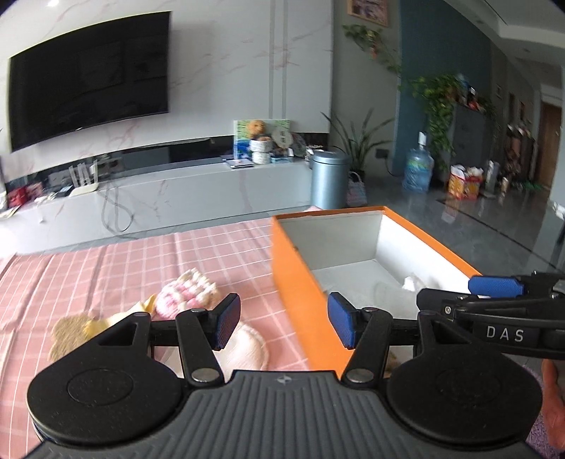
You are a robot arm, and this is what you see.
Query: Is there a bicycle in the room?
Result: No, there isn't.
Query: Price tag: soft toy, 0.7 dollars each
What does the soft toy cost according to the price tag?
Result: The soft toy costs 0.7 dollars.
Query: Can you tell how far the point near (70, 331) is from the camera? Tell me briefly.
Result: The depth is 0.250 meters.
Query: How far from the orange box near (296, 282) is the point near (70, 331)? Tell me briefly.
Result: I get 0.319 meters.
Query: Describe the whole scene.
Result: Black gripper parts are in the foreground, over a table with a pink checked covering. An open box with orange sides and a pale inside stands on the table, next to several soft-looking items. Behind it is a room with a marble-like wall, a black screen and some green plants.
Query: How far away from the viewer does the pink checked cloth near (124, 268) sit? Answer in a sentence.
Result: The camera is 0.450 meters from the pink checked cloth near (124, 268).
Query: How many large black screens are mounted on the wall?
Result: One.
